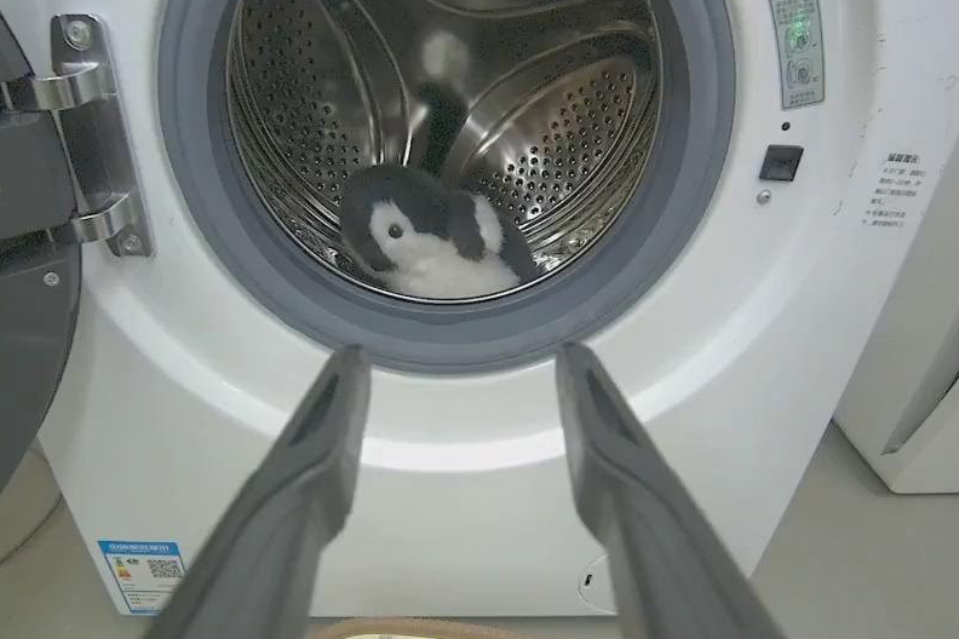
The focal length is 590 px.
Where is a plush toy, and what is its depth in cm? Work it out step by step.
Position in the image: (430, 246)
Edge pixels: (340, 215), (537, 264)
Span in pixels = √((537 - 340)² + (264 - 215)²) = 203 px
Real span ≈ 18.5 cm
Depth = focal length · real span / span in pixels = 590 · 18.5 / 203 = 53.8 cm
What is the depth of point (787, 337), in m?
0.414
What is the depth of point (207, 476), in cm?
46.6
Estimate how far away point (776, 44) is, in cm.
33.2
